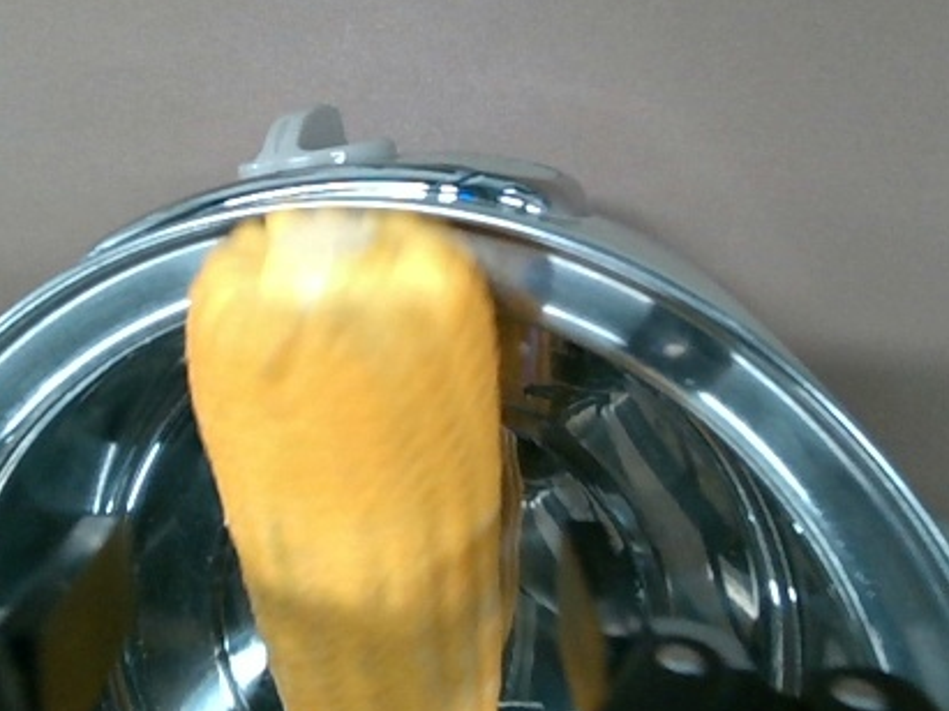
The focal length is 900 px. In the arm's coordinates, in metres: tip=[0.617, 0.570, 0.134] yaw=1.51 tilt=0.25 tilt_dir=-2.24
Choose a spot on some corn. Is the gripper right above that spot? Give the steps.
Corn: at (347, 481)
Spot straight below the gripper: (351, 554)
Offset right in the picture: about 0.005 m
Offset up in the picture: about 0.018 m
Picture right, in the arm's axes = (cos(yaw), sin(yaw)) = (cos(1.51), sin(1.51)) = (0.061, 0.998)
Picture up, in the arm's axes = (-sin(yaw), cos(yaw)) = (-0.998, 0.061)
Move = offset right * picture right + offset up * picture up = 0.005 * (0.061, 0.998) + 0.018 * (-0.998, 0.061) = (-0.018, 0.006) m
New position = tip + move = (0.617, 0.570) + (-0.018, 0.006) = (0.599, 0.576) m
Distance to move = sqrt((-0.018)^2 + 0.006^2) = 0.019 m
Lined up (within 0.02 m)? 0.019 < 0.02, so yes
